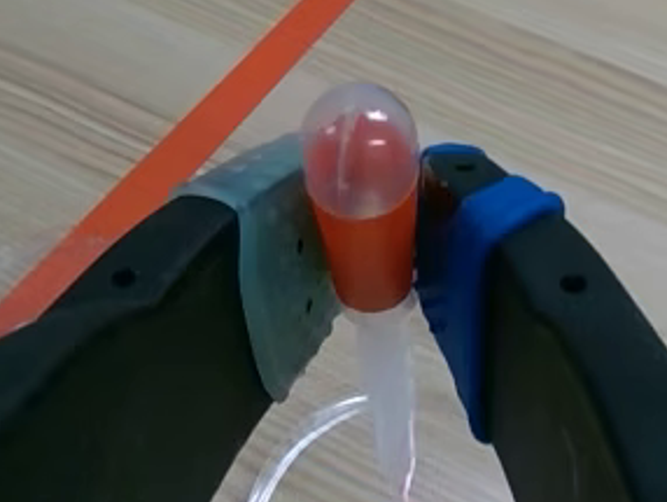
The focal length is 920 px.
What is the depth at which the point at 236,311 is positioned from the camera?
102 mm

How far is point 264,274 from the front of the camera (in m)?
0.105

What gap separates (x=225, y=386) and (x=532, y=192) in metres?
0.039

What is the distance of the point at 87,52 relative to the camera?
0.382 m

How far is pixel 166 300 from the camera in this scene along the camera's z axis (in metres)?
0.088

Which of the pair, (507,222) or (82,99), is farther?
(82,99)

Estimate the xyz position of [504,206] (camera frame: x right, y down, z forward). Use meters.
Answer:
(0.019, -0.005, 0.098)

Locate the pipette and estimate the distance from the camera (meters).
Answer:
(360, 183), 0.103 meters

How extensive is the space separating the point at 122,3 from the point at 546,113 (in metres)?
0.188

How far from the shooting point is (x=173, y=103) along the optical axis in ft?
1.203

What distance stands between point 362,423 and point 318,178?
19.4cm

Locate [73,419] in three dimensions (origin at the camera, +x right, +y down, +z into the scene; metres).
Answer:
(-0.020, 0.013, 0.077)

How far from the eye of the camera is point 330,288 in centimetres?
12.1

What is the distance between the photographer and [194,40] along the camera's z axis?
1.275ft

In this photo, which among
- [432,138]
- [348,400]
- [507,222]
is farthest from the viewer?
[432,138]

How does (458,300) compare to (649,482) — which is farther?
(458,300)

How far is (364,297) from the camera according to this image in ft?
0.388

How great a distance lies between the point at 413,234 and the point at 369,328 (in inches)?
0.77
